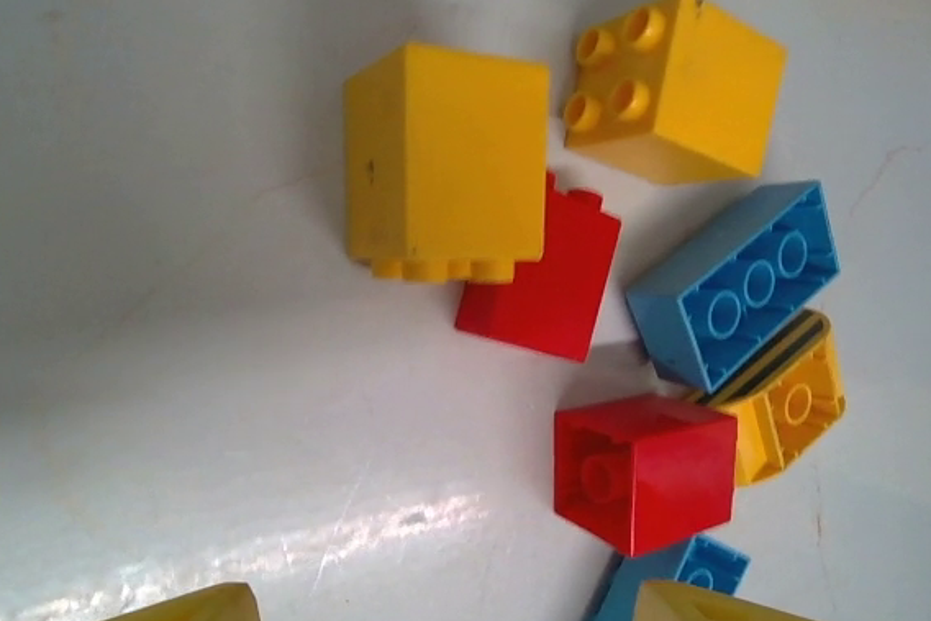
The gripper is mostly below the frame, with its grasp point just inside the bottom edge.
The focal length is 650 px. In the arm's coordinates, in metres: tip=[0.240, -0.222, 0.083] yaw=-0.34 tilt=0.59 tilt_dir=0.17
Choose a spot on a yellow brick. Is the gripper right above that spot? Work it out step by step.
Yellow brick: at (446, 156)
Spot straight below the gripper: (301, 484)
Gap right in the picture ~ 0.022 m
Gap up in the picture ~ 0.070 m
Picture right, in the arm's axes = (cos(yaw), sin(yaw)) = (cos(-0.34), sin(-0.34)) = (0.943, -0.333)
Picture up, in the arm's axes = (-sin(yaw), cos(yaw)) = (0.333, 0.943)
Move = gap right * picture right + gap up * picture up = 0.022 * (0.943, -0.333) + 0.070 * (0.333, 0.943) = (0.044, 0.059) m
Goal = tip + move = (0.240, -0.222) + (0.044, 0.059) = (0.284, -0.163) m
Length of the move = sqrt(0.044**2 + 0.059**2) = 0.074 m
Lined up (within 0.02 m)? 0.074 >= 0.02, so no
